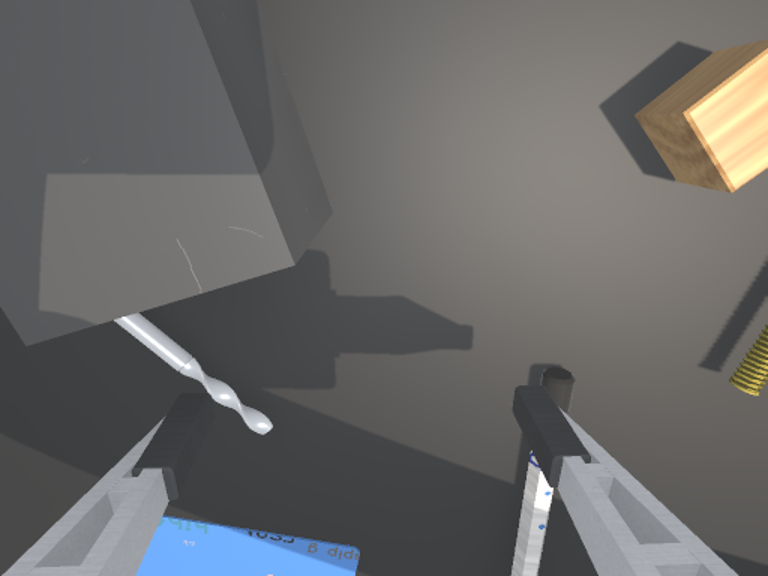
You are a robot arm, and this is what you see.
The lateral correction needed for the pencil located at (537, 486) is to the right.
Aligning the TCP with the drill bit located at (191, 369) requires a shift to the left.
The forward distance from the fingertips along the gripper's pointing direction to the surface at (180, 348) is 0.03 meters.
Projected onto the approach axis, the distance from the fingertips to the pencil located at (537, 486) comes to 0.02 meters.
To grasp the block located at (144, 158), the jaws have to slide left.
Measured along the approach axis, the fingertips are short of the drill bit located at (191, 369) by 0.03 meters.
